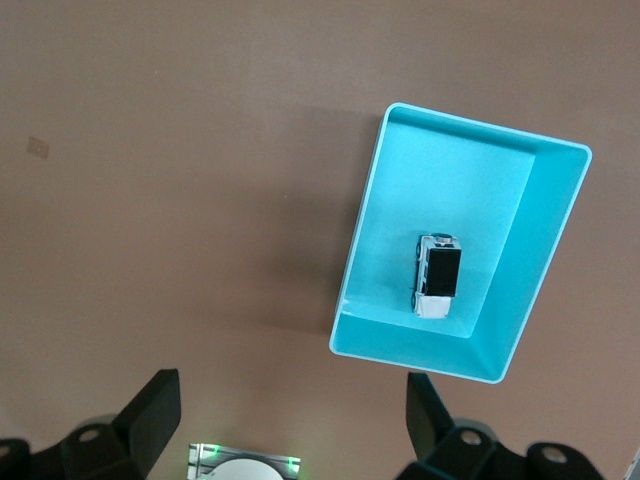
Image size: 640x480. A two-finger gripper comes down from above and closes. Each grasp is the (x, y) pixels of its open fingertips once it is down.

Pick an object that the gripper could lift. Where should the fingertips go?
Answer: [[408, 270], [462, 270]]

